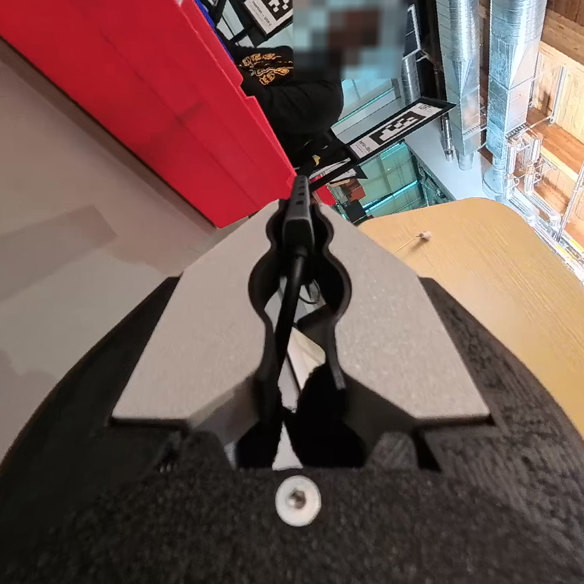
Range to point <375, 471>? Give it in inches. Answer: 2.2
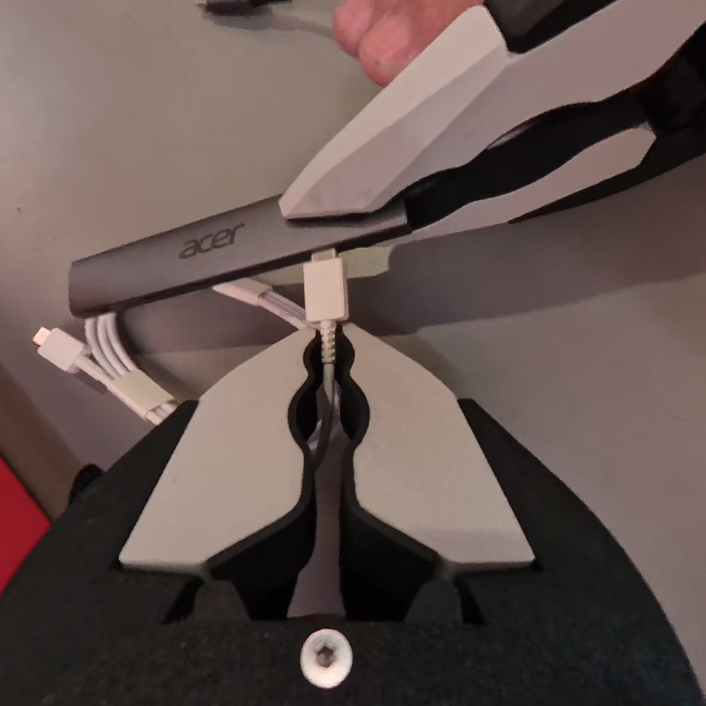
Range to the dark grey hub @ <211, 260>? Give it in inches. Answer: 5.0
